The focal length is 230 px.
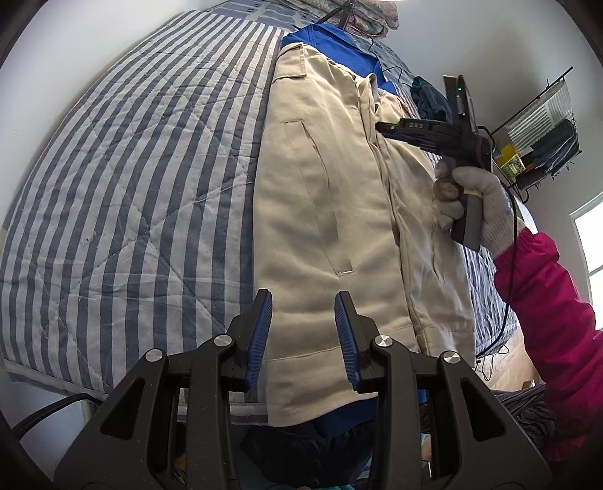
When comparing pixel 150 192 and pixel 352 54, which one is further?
pixel 352 54

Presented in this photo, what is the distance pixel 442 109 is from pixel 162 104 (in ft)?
2.075

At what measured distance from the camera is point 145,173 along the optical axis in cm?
16.0

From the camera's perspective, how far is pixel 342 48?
1.466ft

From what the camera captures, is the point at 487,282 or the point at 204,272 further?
the point at 487,282

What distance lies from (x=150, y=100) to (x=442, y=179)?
0.359 meters

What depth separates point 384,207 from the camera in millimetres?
239

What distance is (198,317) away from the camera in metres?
0.144

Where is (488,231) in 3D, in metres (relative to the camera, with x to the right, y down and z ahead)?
(0.224, -0.009, 0.214)

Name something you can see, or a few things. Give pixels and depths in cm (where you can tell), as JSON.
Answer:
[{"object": "large beige jacket", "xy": [324, 211], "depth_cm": 19.1}, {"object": "striped bed quilt", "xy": [143, 181], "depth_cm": 15.8}, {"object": "wire shelf", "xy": [539, 135]}]

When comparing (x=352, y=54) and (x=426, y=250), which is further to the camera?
(x=352, y=54)

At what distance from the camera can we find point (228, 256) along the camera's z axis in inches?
6.73

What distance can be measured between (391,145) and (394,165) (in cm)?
4.6

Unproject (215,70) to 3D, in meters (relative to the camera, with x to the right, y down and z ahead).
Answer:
(-0.122, -0.234, 0.243)

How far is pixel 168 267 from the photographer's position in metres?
0.147

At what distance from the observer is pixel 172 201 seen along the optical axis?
0.164 metres

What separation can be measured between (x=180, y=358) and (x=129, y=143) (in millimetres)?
201

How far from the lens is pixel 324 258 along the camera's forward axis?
0.587 feet
